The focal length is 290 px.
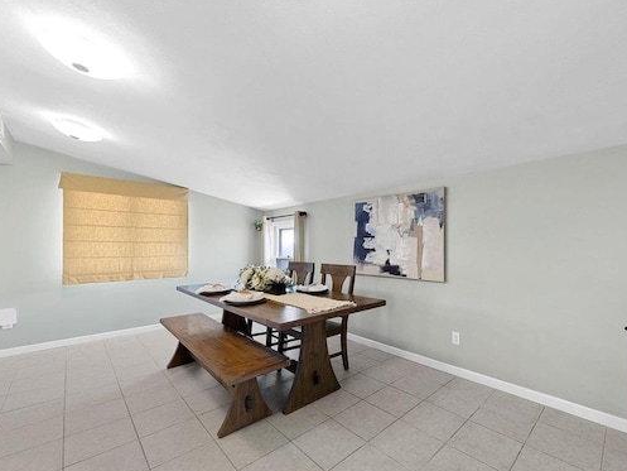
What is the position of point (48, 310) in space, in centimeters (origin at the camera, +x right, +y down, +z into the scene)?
(-318, 90, 377)

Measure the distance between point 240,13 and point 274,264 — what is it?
4.24 m

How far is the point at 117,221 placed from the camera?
164 inches

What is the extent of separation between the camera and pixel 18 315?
3.60 m

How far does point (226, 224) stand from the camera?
16.7 ft

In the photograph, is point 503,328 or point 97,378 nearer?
point 503,328

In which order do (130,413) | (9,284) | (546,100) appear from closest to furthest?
(546,100)
(130,413)
(9,284)

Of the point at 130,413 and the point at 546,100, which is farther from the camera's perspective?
the point at 130,413

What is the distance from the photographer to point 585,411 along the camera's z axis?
6.02 ft

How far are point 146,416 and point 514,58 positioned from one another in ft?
10.4

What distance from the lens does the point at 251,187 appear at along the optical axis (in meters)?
4.05

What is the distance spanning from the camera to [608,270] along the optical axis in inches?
68.9

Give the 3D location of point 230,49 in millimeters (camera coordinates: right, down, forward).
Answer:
(-436, -1007, 1585)

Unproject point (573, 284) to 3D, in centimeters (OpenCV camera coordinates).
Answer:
(187, 35, 189)

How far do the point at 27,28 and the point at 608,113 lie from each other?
3308mm

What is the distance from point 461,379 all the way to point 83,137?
169 inches

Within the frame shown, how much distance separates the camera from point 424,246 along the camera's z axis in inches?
110

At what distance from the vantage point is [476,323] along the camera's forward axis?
243 centimetres

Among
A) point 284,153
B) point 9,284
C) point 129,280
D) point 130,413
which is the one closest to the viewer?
point 130,413

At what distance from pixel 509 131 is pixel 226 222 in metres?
4.33

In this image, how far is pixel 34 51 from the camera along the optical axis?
191cm

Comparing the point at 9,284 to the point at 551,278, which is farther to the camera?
the point at 9,284

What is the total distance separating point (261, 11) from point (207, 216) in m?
3.96
